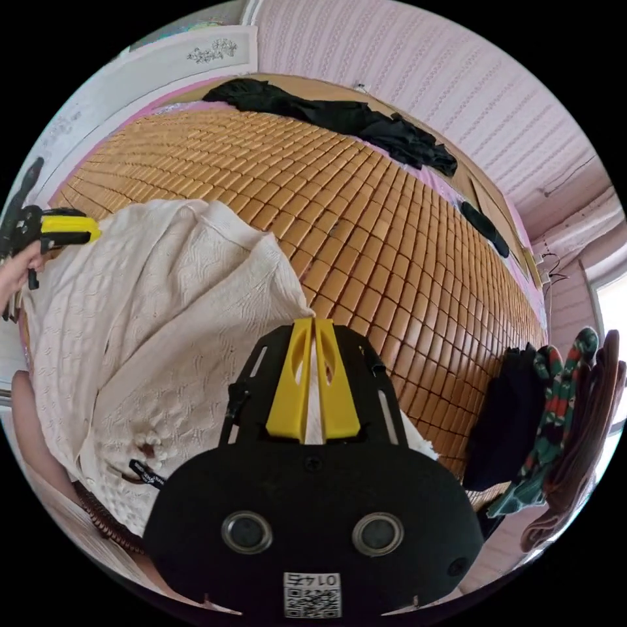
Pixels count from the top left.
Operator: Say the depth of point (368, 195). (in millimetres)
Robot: About 289 millimetres.
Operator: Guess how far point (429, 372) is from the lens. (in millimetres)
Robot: Somewhere near 236 millimetres.
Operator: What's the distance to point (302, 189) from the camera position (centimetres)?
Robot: About 25.9 centimetres.
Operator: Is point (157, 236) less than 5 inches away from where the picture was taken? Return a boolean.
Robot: False
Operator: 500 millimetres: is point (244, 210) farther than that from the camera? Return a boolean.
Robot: False
